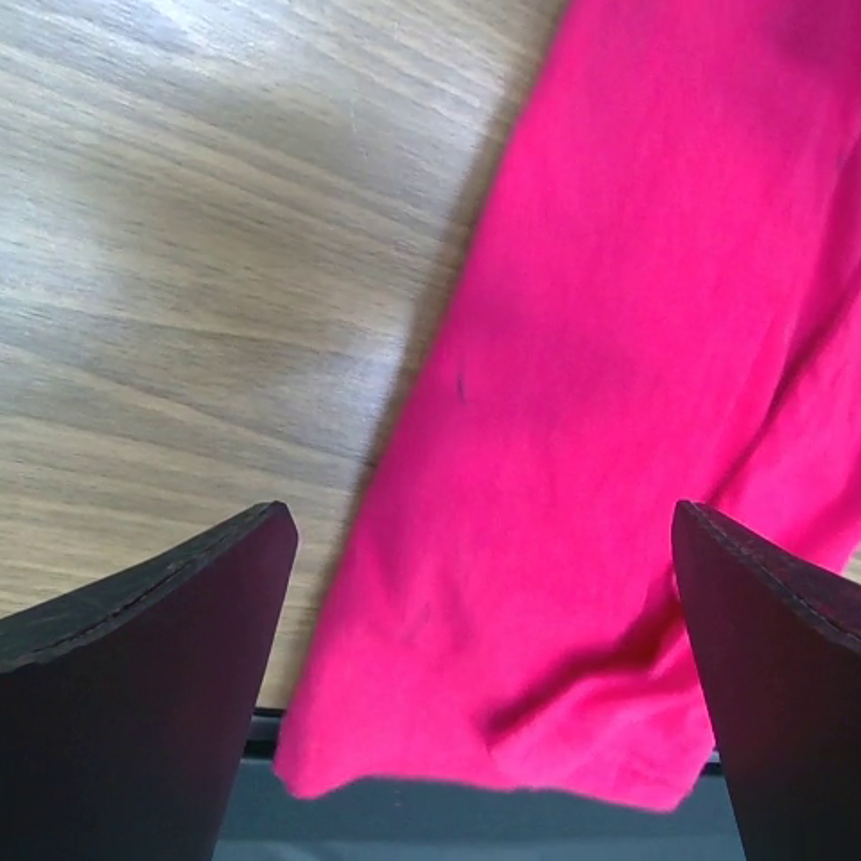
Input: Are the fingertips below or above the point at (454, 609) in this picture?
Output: above
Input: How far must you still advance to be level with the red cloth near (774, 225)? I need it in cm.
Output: 10.7
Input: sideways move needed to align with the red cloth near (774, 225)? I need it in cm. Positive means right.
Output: 8.9
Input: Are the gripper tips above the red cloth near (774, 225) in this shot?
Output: no
